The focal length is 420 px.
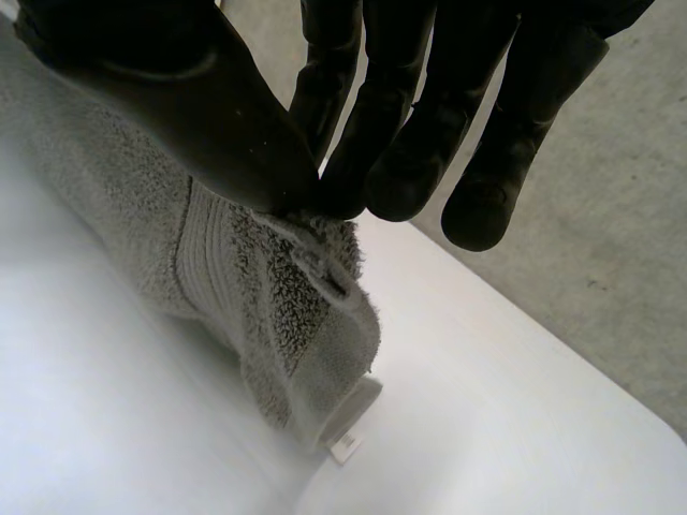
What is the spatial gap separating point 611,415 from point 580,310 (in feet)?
0.53

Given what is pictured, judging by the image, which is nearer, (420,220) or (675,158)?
(675,158)

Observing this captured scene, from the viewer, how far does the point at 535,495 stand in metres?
0.41

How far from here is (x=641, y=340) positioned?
24.44 inches

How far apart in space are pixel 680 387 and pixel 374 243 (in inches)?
19.33

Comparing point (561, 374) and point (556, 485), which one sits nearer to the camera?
point (556, 485)

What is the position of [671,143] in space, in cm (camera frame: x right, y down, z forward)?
(43.8, -14.6, 55.3)

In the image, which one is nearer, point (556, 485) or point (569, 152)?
point (556, 485)

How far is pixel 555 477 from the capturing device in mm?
441

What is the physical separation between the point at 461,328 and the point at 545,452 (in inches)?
7.31

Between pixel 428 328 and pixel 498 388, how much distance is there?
4.44 inches

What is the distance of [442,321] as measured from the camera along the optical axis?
0.60m

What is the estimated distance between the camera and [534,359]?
0.61 m

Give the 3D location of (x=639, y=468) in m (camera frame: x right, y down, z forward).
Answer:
(0.362, 0.260, 0.507)

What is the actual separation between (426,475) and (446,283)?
1.154 ft

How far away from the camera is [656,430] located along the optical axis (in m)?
0.59

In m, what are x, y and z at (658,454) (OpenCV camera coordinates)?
(0.415, 0.261, 0.546)

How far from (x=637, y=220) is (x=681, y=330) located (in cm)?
16.7

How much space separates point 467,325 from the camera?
613 mm

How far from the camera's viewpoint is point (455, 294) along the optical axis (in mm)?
669

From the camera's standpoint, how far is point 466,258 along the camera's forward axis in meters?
0.75
